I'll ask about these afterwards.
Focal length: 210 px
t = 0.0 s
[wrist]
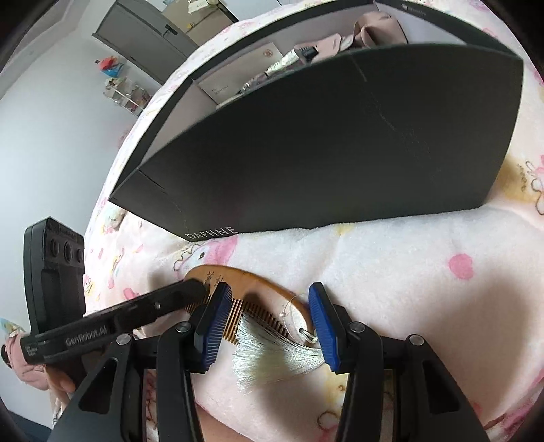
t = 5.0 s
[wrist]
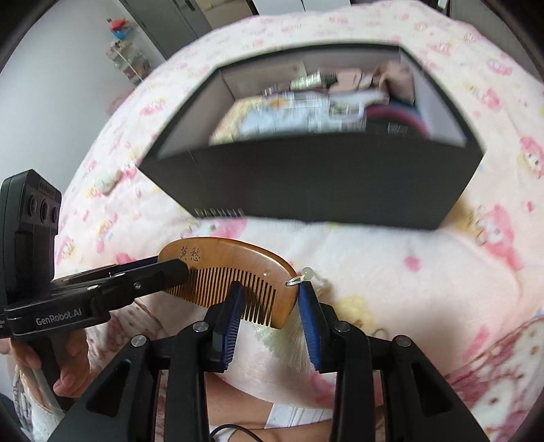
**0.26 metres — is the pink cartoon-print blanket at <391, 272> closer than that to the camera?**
yes

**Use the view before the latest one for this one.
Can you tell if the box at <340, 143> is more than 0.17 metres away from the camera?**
no

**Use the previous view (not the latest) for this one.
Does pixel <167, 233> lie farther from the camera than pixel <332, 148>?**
yes

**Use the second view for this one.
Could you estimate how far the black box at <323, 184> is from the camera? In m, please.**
Around 0.162 metres.

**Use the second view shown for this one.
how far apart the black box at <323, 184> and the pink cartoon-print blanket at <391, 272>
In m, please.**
Close to 0.088 metres.

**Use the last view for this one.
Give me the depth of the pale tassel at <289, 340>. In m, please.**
Roughly 0.143 metres from the viewpoint.

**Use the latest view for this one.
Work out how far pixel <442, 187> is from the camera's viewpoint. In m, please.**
Maybe 0.119 metres.

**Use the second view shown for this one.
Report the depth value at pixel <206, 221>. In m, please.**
Maybe 0.241 metres.

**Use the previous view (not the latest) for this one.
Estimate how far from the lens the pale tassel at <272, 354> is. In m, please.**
I'd estimate 0.104 metres.

